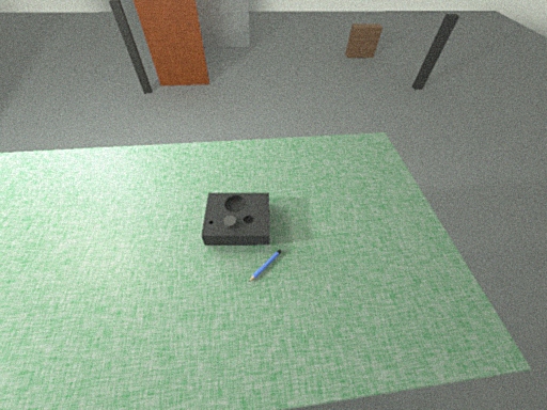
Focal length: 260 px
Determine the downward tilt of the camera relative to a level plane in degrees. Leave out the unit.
53
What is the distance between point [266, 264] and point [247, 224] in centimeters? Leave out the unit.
9
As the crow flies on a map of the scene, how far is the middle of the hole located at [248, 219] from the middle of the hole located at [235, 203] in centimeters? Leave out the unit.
5
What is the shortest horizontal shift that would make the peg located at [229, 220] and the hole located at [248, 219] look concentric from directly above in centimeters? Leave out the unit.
4
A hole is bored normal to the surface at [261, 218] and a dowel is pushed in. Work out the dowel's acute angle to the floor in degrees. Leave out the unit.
90
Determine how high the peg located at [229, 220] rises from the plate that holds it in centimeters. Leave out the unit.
1
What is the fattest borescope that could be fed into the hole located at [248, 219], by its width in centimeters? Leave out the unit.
2
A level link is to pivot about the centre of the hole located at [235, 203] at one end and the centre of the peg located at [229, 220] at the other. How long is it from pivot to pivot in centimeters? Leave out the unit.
5
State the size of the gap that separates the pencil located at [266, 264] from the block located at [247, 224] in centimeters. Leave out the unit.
2
